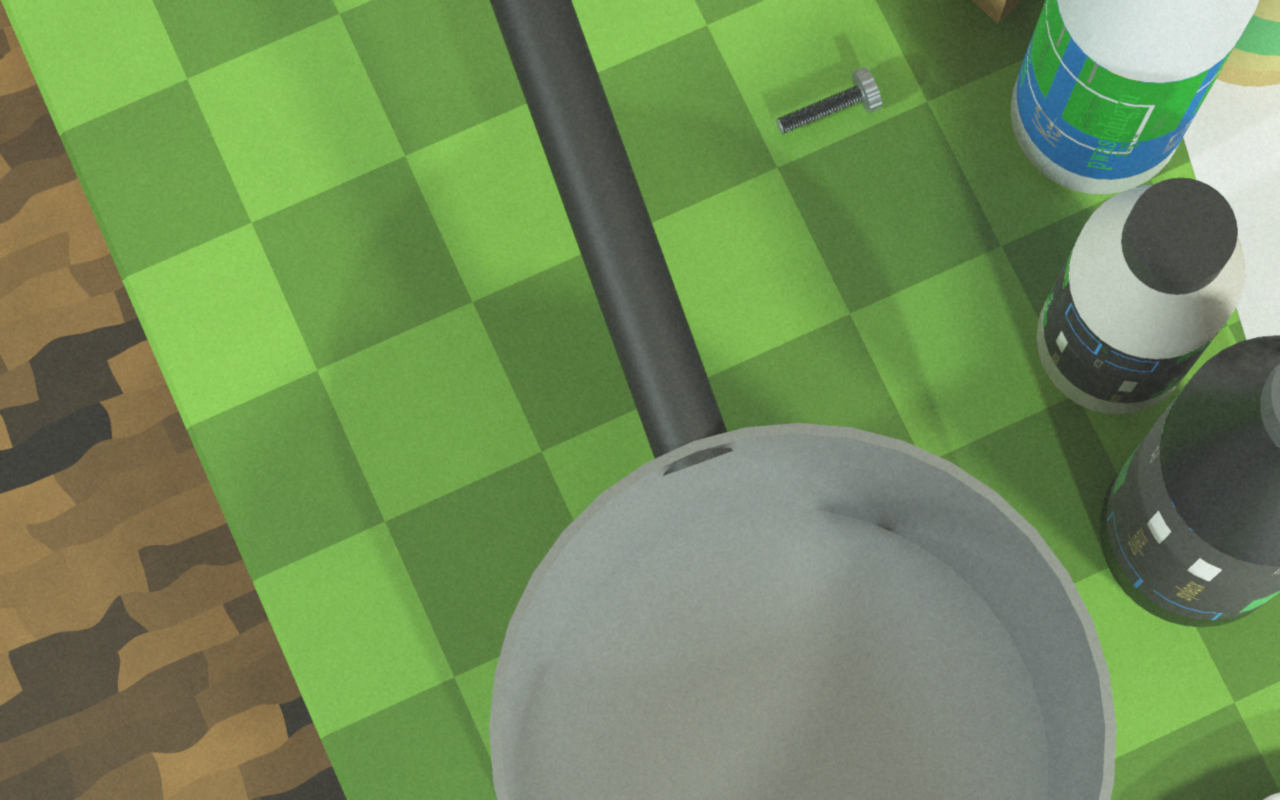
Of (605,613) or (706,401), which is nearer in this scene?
(706,401)

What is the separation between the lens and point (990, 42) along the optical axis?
914 millimetres

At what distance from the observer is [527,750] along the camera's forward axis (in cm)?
85.6

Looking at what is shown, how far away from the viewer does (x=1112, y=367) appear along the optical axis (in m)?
0.835

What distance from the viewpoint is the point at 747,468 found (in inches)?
32.29

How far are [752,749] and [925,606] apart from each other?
2.72 inches

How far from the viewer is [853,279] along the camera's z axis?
0.895 m

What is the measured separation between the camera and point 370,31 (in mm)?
915

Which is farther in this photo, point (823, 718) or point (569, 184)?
point (823, 718)

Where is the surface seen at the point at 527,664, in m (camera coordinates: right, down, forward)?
(-0.033, 0.076, 0.818)

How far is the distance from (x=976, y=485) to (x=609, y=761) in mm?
152

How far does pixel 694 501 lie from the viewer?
84.3cm

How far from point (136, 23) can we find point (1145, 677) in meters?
0.382

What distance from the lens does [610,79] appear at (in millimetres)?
911

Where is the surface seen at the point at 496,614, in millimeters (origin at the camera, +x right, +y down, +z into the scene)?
(-44, 66, 870)

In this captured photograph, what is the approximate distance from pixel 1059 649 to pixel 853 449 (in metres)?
0.085

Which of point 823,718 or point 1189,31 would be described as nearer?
point 1189,31

